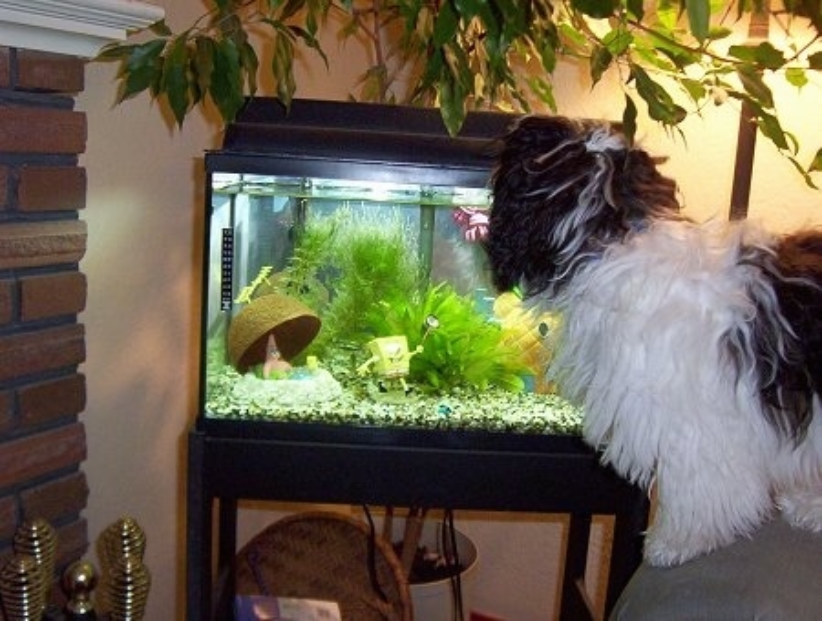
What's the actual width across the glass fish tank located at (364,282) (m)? 0.6 m.
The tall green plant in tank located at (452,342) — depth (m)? 1.9 m.
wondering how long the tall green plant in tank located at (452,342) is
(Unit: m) 0.2 m.
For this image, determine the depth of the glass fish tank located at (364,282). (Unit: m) 1.9 m.
